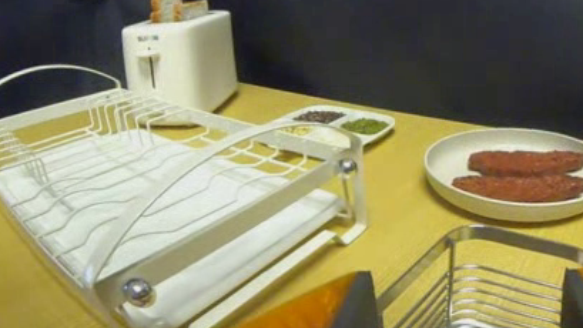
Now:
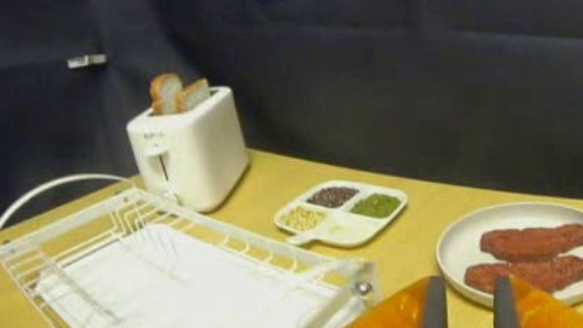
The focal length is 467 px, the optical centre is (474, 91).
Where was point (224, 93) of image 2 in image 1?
[222, 14]
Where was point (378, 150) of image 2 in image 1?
[369, 83]
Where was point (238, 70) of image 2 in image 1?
[238, 1]
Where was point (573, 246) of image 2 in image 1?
[564, 169]
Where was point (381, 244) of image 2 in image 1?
[366, 155]
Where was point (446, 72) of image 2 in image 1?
[445, 8]
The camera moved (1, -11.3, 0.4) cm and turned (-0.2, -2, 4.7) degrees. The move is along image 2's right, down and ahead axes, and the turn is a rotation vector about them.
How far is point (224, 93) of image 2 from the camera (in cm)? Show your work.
Same point in image 1: (222, 14)
Lens distortion: too large to triangulate
Depth by eye ≈ 68.1 cm
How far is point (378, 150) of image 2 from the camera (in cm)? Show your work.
Same point in image 1: (369, 83)
Lens distortion: too large to triangulate
Depth by eye ≈ 77.7 cm
